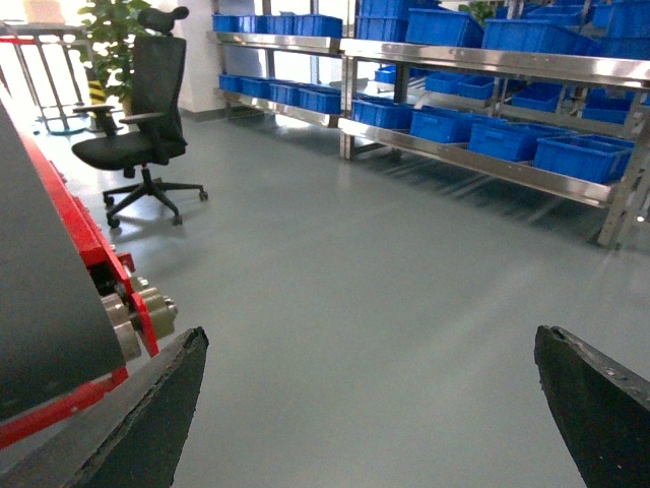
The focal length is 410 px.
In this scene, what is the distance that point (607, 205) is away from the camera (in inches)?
80.09

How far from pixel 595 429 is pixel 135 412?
0.087 metres

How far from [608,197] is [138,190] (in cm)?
254.1

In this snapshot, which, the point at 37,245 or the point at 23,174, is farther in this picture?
the point at 23,174

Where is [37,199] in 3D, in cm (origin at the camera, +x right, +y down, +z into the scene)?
(-51.5, -9.4, 71.1)

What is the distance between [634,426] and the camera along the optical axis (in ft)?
0.236

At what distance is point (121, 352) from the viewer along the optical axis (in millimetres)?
462

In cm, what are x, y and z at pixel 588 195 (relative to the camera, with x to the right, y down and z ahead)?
(127.9, -28.9, 202.2)

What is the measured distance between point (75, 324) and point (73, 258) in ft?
0.447

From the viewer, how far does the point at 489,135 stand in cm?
235.8

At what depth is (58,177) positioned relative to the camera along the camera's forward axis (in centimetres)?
81.1

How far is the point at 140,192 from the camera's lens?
7.942 feet

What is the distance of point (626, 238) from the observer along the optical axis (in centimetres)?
228.0

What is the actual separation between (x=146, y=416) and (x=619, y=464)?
0.087 m

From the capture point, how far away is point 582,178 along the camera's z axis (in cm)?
202.9

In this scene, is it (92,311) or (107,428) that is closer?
(107,428)

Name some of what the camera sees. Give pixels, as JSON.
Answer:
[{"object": "grey floor", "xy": [354, 273]}]

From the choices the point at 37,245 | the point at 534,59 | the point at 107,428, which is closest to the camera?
the point at 107,428
